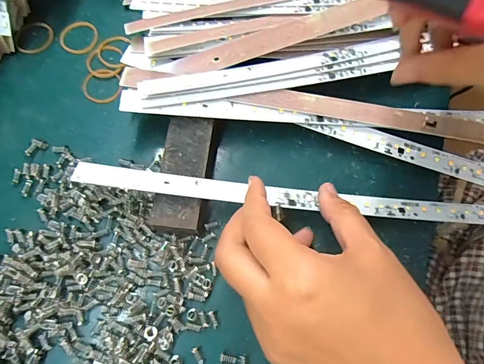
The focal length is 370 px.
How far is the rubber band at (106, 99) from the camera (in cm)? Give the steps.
Edge pixels: (82, 83), (116, 99)
Real size ≈ 3.0 cm
Size in pixels = √((116 - 82)² + (99 - 83)²) = 38 px
Distance = focal length · real size / size in pixels = 370 · 3.0 / 38 = 29.2 cm
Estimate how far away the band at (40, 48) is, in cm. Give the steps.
Edge pixels: (15, 38), (54, 38)
Real size ≈ 3.4 cm
Size in pixels = 54 - 15 = 39 px
Distance = focal length · real size / size in pixels = 370 · 3.4 / 39 = 32.3 cm
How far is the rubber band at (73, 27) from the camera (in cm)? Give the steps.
Edge pixels: (59, 37), (98, 37)
Real size ≈ 3.4 cm
Size in pixels = 98 - 59 = 39 px
Distance = focal length · real size / size in pixels = 370 · 3.4 / 39 = 32.3 cm
